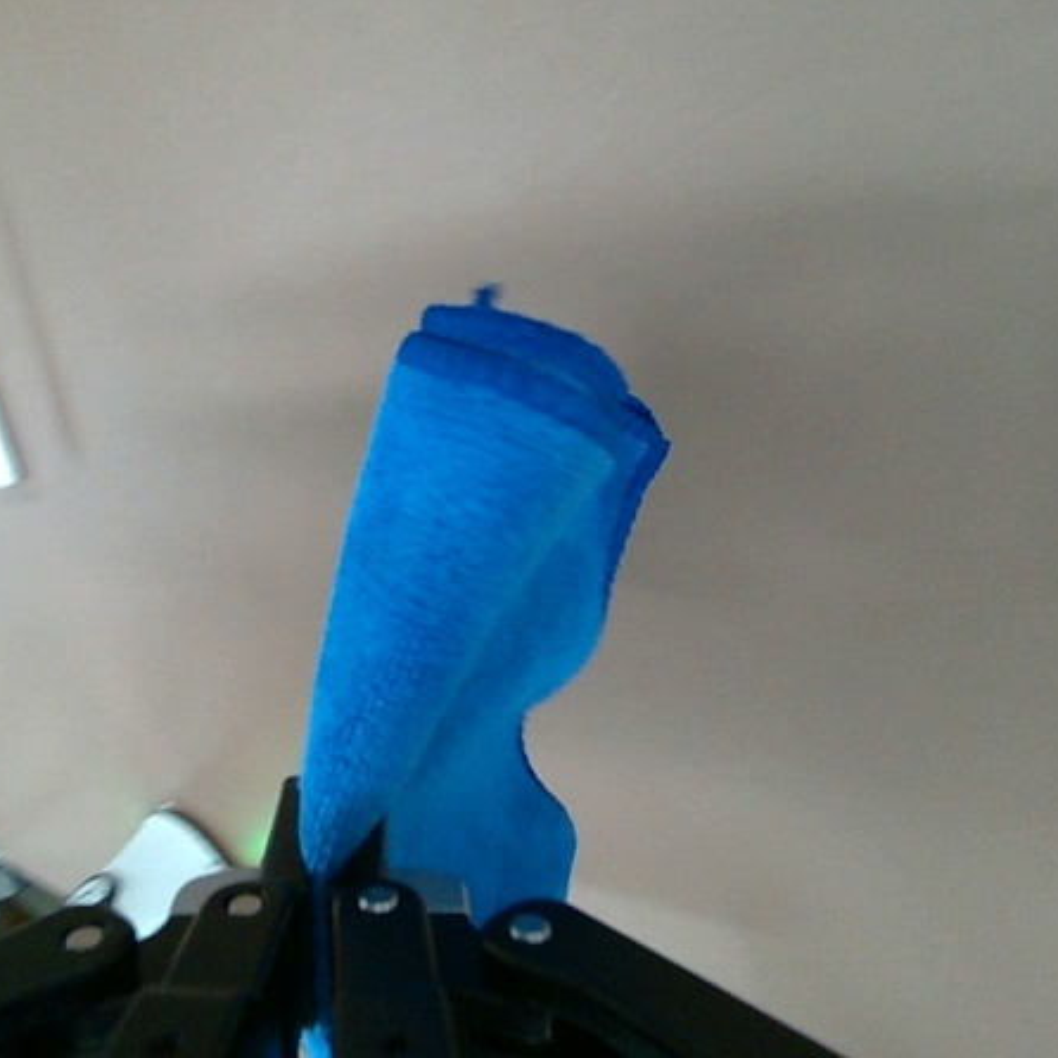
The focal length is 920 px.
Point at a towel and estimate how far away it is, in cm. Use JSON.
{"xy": [513, 463], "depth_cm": 13.4}
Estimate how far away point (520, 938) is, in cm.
10.8
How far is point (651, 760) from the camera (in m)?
0.546
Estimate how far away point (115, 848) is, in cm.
108.1
